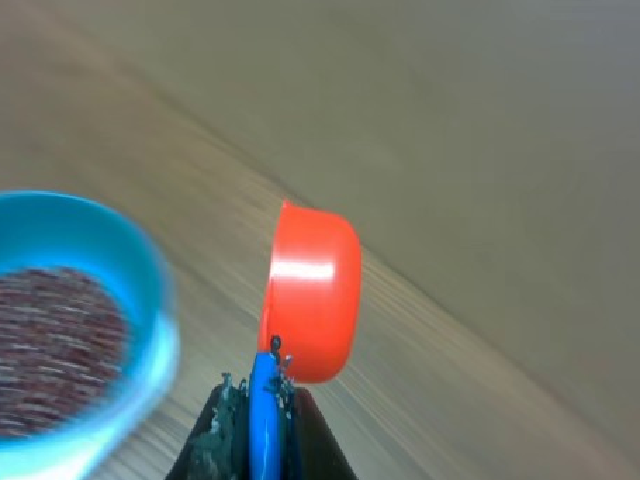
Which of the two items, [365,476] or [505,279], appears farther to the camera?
[505,279]

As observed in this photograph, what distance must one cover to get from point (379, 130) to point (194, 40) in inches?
9.19

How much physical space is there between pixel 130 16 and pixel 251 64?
0.19 meters

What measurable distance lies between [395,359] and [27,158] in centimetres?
41.7

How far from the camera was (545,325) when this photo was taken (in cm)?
44.5

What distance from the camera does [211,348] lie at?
0.38 metres

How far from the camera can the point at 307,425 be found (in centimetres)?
7.3

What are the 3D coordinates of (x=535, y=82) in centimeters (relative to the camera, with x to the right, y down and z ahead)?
(15.3, -11.3, 34.1)

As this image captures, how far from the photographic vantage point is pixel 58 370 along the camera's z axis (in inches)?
11.17

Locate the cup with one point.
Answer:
(314, 296)

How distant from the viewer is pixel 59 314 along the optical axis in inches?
12.02

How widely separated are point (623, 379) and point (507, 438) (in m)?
0.12

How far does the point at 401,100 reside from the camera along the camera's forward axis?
40.2 centimetres

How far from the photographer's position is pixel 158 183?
475 mm

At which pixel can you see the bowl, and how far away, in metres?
(146, 279), 0.307 metres

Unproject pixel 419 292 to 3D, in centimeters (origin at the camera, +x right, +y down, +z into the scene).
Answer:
(10.5, 5.6, 49.9)

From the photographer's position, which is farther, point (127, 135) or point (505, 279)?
point (127, 135)

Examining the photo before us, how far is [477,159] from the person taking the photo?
1.292 feet

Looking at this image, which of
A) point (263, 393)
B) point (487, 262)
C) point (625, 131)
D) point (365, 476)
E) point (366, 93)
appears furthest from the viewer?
point (487, 262)
